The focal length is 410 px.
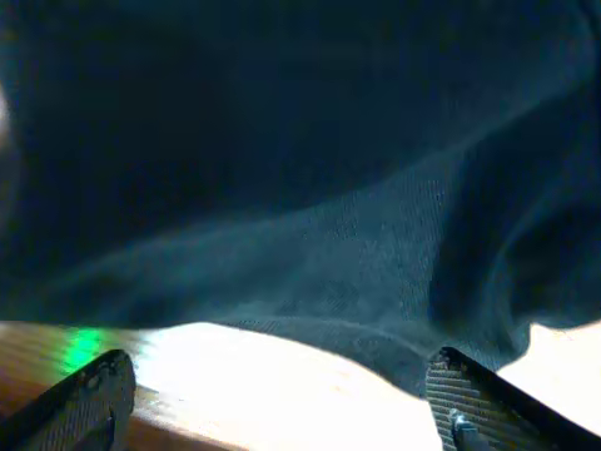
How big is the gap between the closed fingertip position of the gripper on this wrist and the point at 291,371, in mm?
46

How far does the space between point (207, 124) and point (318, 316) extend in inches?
2.64

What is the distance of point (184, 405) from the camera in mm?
144

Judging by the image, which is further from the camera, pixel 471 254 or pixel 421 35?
pixel 471 254

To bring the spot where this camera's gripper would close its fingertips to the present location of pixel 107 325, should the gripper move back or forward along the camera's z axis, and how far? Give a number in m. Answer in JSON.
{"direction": "forward", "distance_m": 0.021}

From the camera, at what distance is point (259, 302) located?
0.386 feet

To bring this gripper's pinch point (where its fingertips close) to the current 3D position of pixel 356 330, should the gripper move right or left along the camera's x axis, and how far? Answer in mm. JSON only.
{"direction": "right", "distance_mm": 23}

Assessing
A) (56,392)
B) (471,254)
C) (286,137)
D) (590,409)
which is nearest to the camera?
(56,392)

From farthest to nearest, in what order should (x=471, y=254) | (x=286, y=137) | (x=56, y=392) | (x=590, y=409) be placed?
(x=590, y=409)
(x=471, y=254)
(x=286, y=137)
(x=56, y=392)

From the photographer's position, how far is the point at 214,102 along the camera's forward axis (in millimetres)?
83

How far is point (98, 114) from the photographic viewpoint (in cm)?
8.2

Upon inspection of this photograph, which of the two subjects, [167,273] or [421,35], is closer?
[421,35]

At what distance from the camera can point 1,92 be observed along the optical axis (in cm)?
7.8

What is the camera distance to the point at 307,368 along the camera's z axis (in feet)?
0.453

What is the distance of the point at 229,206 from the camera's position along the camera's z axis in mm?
95

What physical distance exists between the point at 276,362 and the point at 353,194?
0.219 feet

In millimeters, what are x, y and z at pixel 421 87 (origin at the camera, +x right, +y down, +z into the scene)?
(25, -29, 86)

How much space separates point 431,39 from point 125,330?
109mm

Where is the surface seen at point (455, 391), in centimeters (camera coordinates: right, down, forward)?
(3.2, 3.4, 8.5)

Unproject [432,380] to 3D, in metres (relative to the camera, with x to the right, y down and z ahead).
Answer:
(0.031, 0.037, 0.097)

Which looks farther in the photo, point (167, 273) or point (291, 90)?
point (167, 273)

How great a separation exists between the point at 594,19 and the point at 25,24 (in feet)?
0.360

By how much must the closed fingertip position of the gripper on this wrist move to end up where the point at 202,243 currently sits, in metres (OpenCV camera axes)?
(-0.020, -0.029, 0.007)

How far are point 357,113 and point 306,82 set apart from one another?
0.013m

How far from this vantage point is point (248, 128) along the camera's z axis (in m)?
0.087

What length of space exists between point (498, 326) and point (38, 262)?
0.426 feet

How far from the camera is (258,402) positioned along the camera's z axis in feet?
0.484
